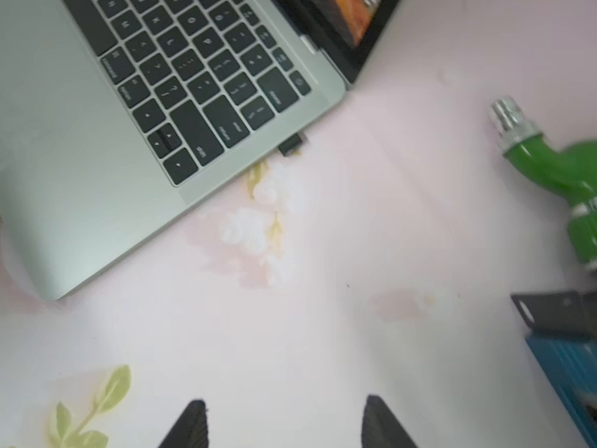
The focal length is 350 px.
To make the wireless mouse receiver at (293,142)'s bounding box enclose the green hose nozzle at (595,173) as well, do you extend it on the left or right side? right
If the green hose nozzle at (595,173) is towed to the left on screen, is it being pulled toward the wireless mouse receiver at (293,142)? yes
